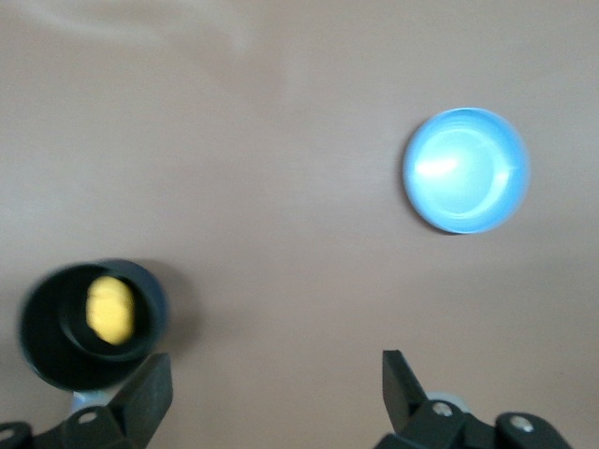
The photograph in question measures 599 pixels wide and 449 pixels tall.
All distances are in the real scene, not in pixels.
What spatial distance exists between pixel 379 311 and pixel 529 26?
1.743 feet

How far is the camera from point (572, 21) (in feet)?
1.97

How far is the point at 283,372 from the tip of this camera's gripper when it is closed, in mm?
444

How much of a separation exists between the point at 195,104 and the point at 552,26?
59.9 cm

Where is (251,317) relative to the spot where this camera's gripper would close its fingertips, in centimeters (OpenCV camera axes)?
(-6.8, 8.3, 40.2)

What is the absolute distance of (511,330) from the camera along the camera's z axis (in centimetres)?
60.5

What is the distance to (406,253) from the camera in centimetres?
58.5

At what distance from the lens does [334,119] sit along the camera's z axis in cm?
56.8

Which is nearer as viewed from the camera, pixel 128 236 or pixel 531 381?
pixel 128 236

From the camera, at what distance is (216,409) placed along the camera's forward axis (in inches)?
22.23

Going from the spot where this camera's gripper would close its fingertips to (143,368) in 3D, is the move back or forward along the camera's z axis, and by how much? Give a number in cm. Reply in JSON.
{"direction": "back", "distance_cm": 3.1}

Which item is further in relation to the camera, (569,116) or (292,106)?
(569,116)

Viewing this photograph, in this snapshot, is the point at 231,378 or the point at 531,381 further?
the point at 531,381

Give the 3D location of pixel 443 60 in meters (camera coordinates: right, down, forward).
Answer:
(0.229, -0.268, 0.581)

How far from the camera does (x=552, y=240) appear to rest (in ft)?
2.00

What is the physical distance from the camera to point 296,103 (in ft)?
1.84

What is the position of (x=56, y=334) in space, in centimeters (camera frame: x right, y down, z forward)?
(-35.2, 15.6, 51.5)

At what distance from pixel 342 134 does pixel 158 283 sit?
359mm

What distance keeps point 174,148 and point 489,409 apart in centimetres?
66.6

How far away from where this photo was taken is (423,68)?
0.58 meters

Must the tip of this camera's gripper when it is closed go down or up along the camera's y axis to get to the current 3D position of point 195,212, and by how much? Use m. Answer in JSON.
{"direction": "up", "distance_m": 0.080}

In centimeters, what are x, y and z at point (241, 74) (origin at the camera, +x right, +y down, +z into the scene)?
(-9.3, -23.2, 55.2)

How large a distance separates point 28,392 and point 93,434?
60.1 cm

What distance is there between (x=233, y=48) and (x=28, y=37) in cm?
29.4

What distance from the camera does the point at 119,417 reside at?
0.11 meters
